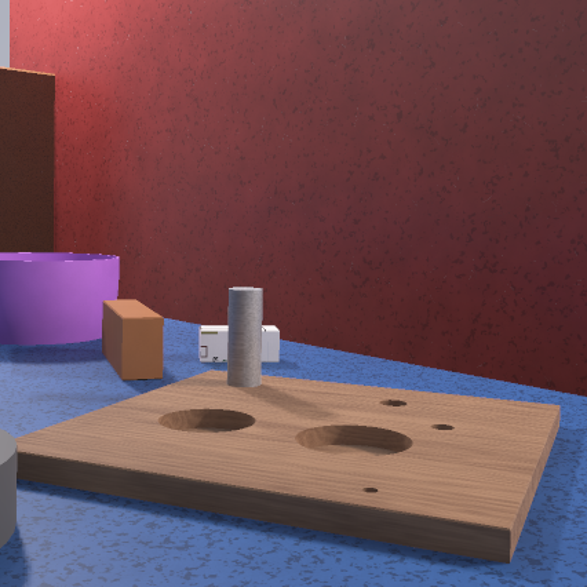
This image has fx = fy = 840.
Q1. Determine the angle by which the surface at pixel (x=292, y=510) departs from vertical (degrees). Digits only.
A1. 0

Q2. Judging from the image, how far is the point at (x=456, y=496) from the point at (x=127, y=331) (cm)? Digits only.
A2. 26

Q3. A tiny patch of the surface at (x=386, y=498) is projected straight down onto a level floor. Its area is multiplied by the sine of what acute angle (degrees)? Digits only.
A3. 90

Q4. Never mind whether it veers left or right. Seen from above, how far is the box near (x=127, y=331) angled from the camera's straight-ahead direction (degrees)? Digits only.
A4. 19

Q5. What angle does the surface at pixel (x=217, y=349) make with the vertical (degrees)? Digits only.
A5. 0

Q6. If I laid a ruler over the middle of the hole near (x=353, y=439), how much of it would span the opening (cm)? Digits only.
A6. 5

